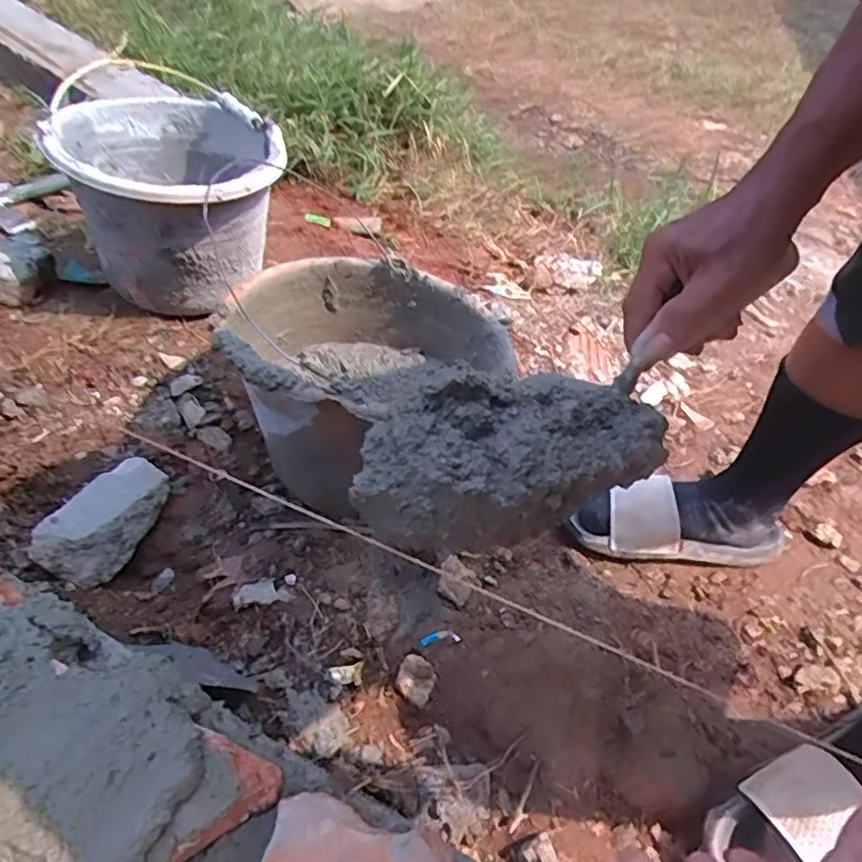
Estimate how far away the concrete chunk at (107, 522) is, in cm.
62.8
